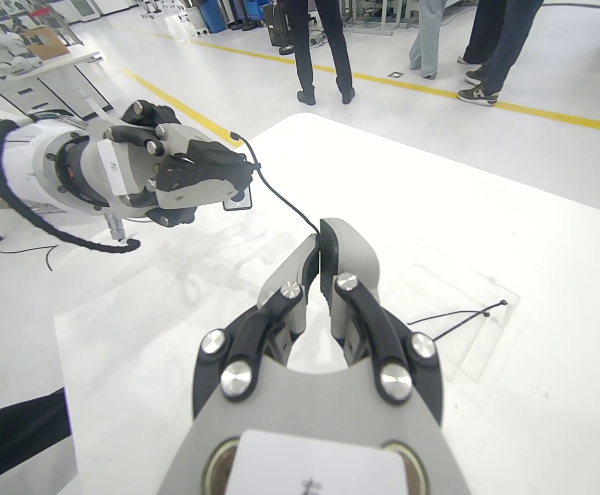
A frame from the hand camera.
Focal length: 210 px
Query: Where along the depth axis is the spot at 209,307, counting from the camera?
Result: 27.4 centimetres
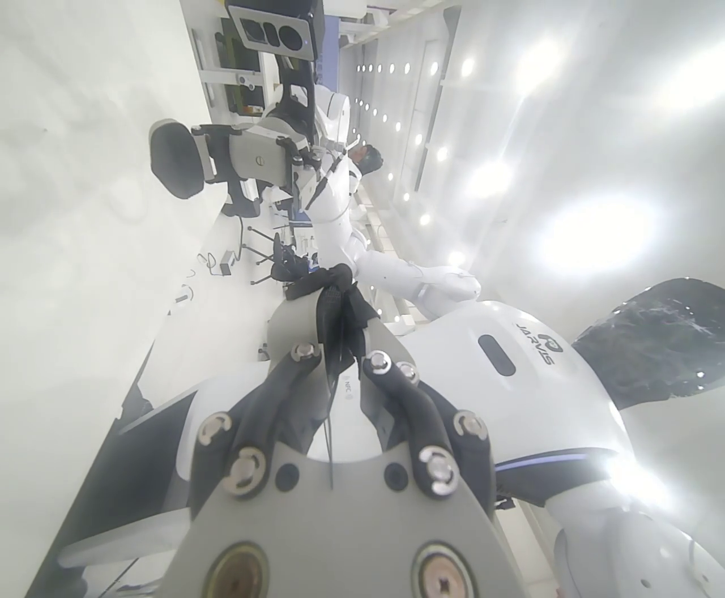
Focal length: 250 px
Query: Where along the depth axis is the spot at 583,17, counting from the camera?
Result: 308.0 centimetres
